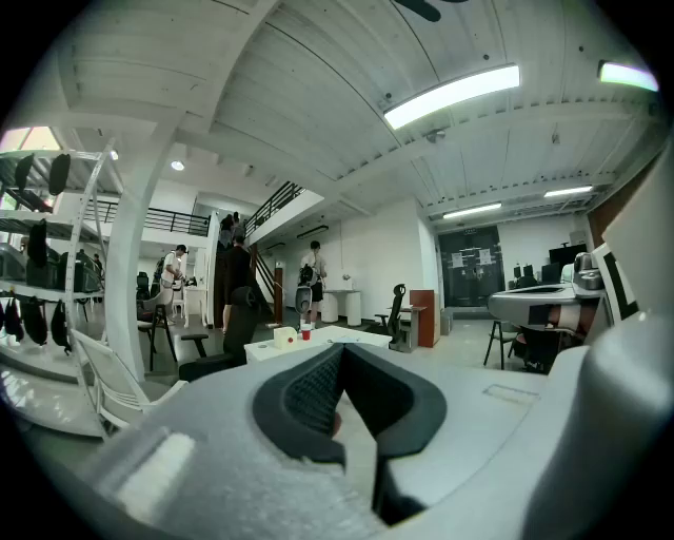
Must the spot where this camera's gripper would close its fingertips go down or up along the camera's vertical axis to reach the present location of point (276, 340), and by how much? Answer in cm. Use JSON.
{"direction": "down", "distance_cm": 40.3}

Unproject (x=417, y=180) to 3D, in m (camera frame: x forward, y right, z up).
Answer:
(2.444, 1.360, 1.477)

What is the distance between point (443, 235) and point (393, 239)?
254.6 cm

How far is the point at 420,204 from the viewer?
3.204 meters

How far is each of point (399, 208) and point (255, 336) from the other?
3629 mm

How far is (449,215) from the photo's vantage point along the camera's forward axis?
2.750 metres

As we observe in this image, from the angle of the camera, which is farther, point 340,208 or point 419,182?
point 340,208

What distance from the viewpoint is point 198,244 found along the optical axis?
318.6 centimetres

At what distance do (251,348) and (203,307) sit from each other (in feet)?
9.098

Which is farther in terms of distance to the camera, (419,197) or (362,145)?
(419,197)

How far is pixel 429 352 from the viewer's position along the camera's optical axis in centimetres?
215.1

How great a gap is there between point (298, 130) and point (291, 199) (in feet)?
7.291

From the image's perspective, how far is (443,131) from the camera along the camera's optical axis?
106.8cm

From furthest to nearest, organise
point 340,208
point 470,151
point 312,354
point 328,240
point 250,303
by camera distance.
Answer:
1. point 328,240
2. point 340,208
3. point 470,151
4. point 250,303
5. point 312,354

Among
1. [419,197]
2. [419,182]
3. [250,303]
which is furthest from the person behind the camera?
[419,197]

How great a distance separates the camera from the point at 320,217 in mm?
3946

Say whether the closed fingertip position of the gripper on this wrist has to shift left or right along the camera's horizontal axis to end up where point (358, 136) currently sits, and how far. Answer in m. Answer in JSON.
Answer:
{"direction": "right", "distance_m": 0.217}

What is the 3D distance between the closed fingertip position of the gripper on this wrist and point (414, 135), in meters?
2.330

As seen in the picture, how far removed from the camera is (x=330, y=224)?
4332mm

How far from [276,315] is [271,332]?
33.73 inches

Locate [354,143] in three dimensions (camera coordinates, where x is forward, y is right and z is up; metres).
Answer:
(1.749, 0.183, 1.552)

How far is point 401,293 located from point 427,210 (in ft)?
7.721

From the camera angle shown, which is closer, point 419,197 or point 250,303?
point 250,303

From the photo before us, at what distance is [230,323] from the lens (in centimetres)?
124.9

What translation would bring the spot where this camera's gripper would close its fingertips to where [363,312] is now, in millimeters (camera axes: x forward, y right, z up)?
(3297, 517, -1006)

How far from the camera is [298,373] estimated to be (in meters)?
0.062

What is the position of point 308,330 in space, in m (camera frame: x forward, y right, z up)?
(1.046, -0.223, -0.458)
